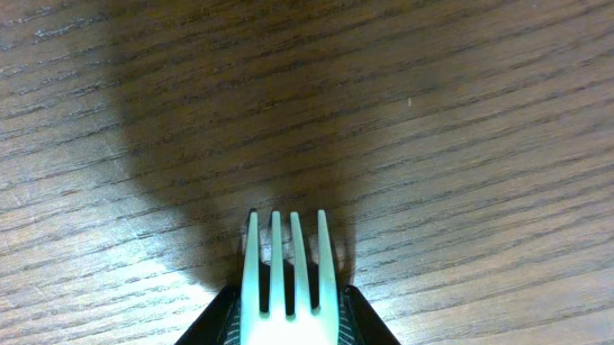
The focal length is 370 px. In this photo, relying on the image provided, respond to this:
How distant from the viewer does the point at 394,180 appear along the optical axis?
83mm

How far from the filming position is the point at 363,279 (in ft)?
0.315

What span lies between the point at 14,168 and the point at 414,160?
0.085 meters

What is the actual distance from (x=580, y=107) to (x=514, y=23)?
26 millimetres

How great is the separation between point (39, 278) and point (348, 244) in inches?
3.02

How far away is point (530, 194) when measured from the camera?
0.089 m

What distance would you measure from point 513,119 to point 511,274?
0.046 metres

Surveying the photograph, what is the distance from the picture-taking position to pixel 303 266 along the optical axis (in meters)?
0.086

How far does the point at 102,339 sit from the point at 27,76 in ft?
0.238

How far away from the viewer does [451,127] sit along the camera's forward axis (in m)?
0.079

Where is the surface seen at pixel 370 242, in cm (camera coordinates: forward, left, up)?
(9.1, -1.6, -1.7)

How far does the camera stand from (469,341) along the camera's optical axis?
11.2cm

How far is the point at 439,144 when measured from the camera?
80 millimetres

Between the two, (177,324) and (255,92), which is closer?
(255,92)

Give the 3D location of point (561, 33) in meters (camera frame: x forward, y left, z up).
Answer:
(0.072, -0.048, 0.027)

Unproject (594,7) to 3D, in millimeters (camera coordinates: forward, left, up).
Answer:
(71, -53, 31)

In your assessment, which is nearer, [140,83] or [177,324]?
[140,83]

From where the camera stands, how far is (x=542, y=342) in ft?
0.379

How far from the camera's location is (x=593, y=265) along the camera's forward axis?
10.2 cm

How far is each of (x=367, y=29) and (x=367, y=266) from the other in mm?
57
